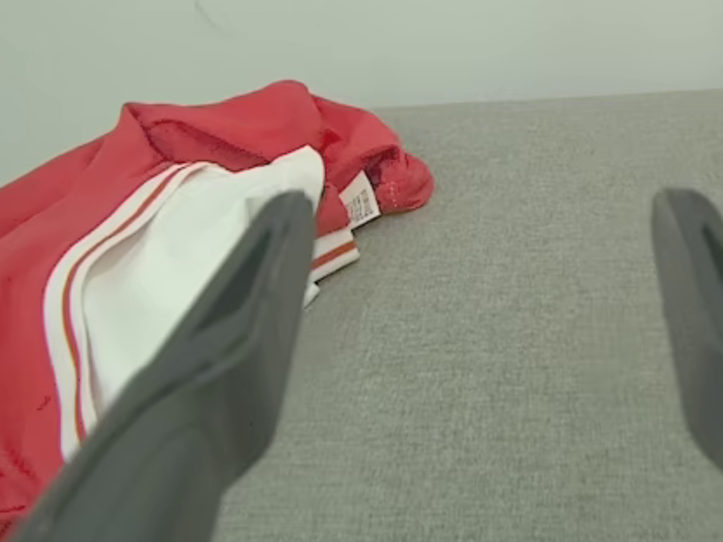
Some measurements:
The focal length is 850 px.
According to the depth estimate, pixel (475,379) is 0.288 m from the camera.
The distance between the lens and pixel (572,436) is 0.261 m.
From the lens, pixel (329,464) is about 0.275 m away.
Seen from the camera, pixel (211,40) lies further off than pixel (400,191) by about 0.304 m.
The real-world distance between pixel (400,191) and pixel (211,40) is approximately 0.367 m.
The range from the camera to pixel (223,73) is 0.700 m.
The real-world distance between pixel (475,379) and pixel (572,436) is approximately 0.041 m.
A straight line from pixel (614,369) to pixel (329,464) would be 0.097 m long.
